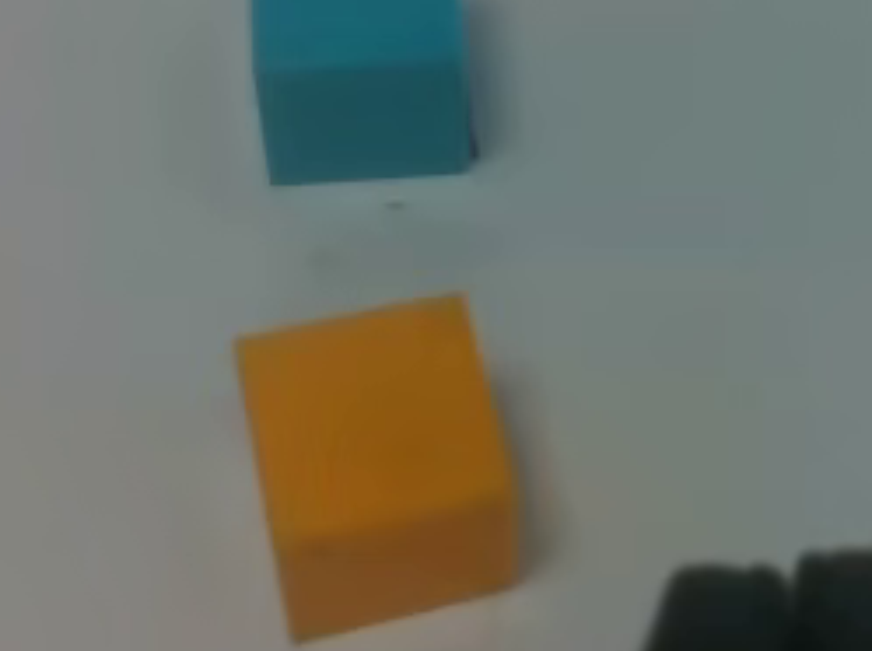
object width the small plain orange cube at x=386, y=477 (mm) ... 40
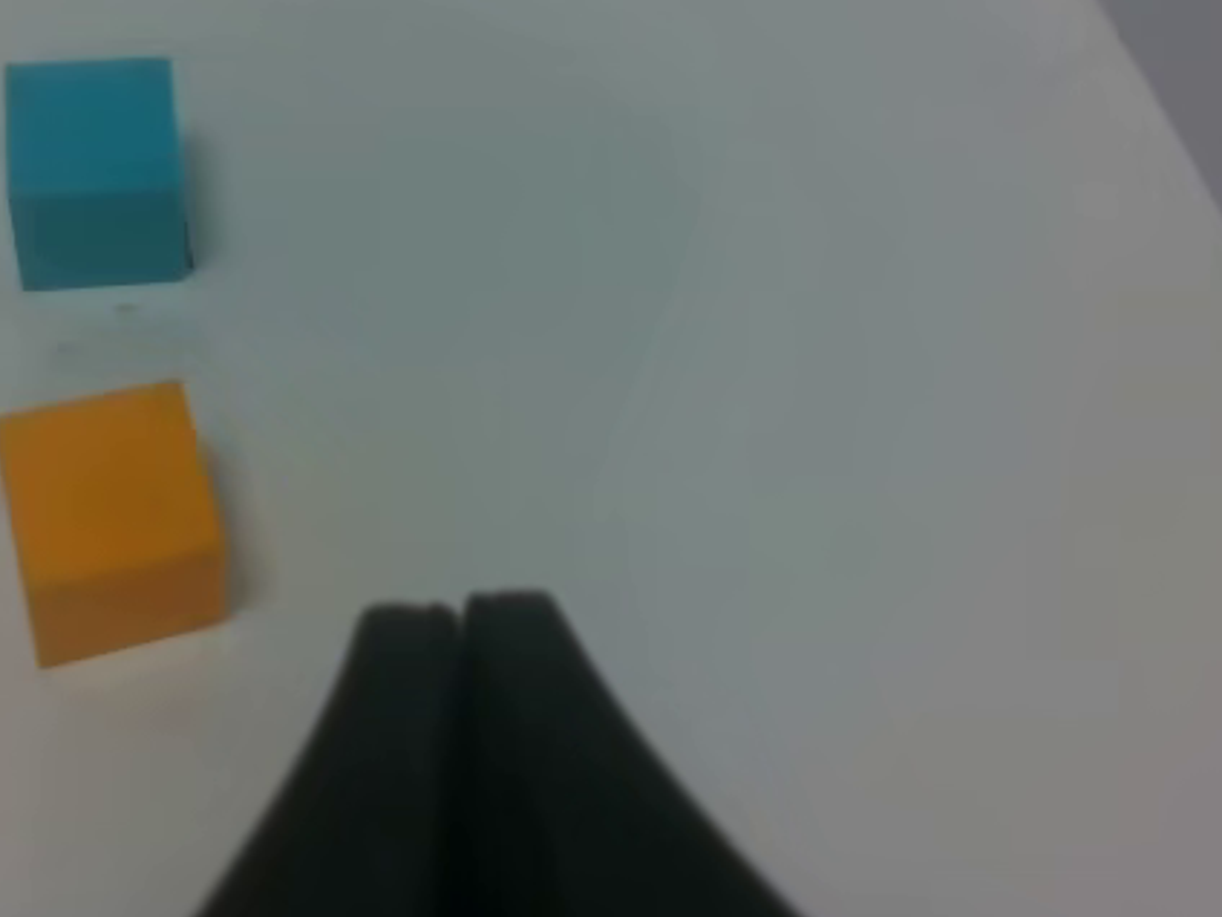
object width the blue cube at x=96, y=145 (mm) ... 39
